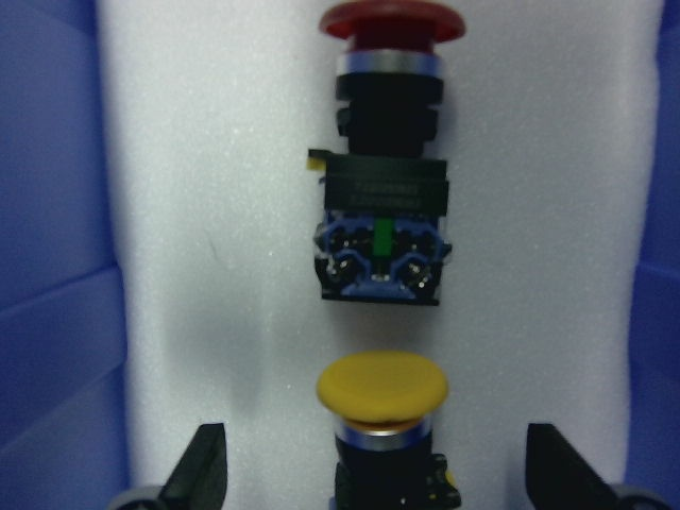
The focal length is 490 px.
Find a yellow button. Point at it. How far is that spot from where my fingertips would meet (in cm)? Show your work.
Where the fingertips would meet: pixel (381, 433), depth ≈ 16.0 cm
Yellow button: pixel (374, 387), depth ≈ 14.2 cm
Ahead = object depth − fingertip depth = 14.2 − 16.0 = -1.8 cm
Right of the fingertips ≈ -0.3 cm
Down from the fingertips ≈ -2.0 cm
Total distance = √(ahead² + right² + down²) = √((-1.8)² + (-0.3)² + (-2.0)²) = 2.7 cm
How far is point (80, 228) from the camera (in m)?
0.142
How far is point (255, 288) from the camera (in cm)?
16.2
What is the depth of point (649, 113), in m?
0.151
